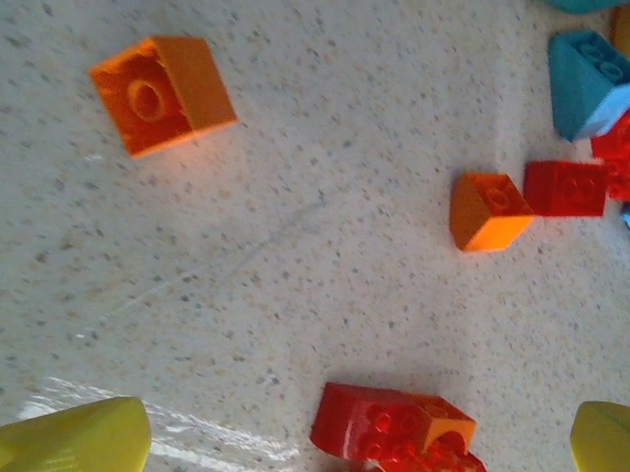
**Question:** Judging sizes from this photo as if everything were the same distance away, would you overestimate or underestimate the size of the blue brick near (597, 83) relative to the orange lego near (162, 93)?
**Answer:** underestimate

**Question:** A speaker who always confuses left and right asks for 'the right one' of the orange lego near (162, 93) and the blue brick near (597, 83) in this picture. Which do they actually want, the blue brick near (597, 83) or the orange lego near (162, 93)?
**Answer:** the orange lego

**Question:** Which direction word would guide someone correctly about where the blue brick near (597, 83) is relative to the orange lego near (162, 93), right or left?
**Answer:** right

